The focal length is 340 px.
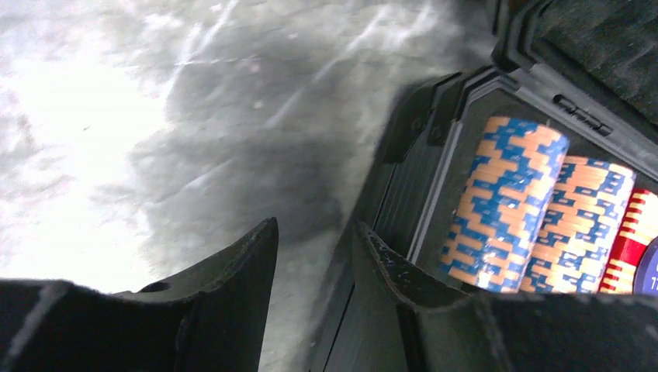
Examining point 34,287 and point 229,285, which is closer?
point 34,287

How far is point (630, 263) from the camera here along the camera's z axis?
0.151 meters

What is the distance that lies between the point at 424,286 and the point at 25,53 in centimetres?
15.7

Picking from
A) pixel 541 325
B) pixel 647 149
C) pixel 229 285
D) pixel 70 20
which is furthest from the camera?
pixel 647 149

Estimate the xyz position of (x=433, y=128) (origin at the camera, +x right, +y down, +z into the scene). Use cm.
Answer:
(4.4, -2.5, 14.0)

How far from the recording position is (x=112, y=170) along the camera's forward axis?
0.138m

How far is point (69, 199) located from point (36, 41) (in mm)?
60

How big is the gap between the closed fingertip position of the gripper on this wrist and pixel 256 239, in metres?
0.039

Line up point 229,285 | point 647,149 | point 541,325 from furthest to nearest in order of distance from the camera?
point 647,149, point 229,285, point 541,325

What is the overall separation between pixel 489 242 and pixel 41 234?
0.600 feet

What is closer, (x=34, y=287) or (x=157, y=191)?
(x=34, y=287)

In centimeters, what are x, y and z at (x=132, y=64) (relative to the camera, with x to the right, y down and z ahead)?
(-7.8, -4.9, 13.2)

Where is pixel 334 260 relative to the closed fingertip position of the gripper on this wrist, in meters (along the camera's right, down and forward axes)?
(0.010, 0.022, 0.037)

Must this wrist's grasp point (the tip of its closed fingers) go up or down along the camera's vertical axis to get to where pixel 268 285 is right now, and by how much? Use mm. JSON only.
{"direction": "down", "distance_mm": 19}

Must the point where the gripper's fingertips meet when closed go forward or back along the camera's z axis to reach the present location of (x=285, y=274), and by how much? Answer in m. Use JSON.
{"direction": "forward", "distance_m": 0.028}

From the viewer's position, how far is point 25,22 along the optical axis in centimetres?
11.9

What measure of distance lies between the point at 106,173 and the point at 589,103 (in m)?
0.196

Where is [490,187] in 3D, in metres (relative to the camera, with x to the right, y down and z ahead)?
(0.067, 0.000, 0.139)

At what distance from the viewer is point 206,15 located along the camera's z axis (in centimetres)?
13.7

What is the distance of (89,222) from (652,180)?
25.1 cm

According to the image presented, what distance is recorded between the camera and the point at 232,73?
0.146 m

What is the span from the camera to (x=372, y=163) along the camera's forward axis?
7.11 inches

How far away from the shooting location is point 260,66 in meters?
0.149

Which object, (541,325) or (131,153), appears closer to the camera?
(541,325)

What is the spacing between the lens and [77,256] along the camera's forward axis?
0.141 metres

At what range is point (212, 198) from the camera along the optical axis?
0.156 m

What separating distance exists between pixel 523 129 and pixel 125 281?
18.5cm
